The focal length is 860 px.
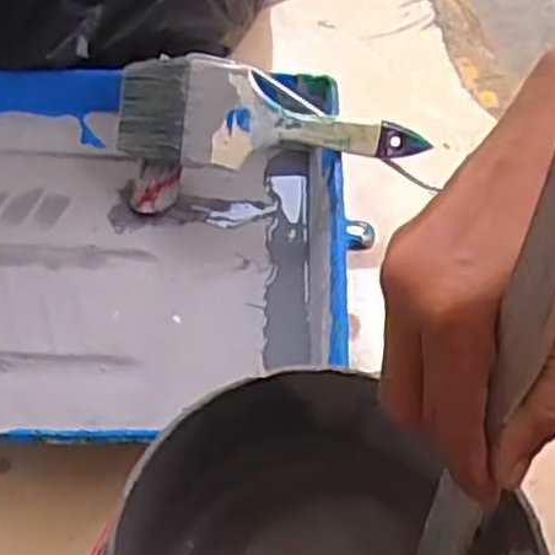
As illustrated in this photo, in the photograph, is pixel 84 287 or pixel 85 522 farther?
pixel 84 287

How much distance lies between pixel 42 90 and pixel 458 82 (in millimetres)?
351

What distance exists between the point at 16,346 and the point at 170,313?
103 millimetres

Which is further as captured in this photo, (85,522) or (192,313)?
(192,313)

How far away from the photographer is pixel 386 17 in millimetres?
786

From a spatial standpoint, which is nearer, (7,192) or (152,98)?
(152,98)

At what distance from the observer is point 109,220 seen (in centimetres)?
61.8

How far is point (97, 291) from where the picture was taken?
1.940ft

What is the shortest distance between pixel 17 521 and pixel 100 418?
0.272 ft

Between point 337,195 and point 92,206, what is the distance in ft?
0.59

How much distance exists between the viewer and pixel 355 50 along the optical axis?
2.449 ft

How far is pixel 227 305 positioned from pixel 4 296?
0.500 feet

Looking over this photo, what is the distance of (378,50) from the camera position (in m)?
0.75

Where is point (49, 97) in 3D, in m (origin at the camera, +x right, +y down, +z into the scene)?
(-0.174, -0.138, 0.650)

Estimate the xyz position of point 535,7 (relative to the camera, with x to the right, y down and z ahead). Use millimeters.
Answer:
(300, -313, 972)

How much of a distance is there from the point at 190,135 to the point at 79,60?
124mm

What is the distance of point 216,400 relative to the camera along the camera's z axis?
0.37m

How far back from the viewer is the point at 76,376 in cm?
55.6

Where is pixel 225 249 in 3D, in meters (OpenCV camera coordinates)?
(-0.038, -0.021, 0.628)

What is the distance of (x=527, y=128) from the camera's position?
28.1 cm

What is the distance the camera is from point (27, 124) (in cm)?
65.7
